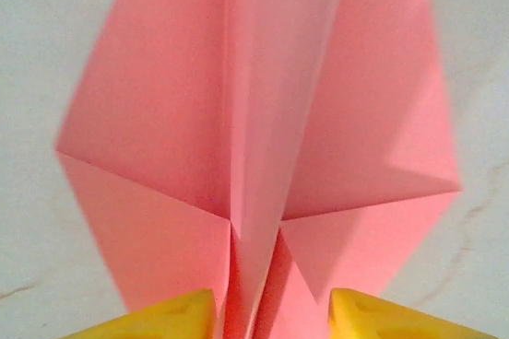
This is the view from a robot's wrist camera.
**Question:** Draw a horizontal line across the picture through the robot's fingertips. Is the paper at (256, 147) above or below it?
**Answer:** Above

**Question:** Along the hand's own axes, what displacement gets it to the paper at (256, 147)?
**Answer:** Left by 0.5cm, up by 2.7cm, forward by 4.2cm

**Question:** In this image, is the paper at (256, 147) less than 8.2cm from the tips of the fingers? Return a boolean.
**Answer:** True

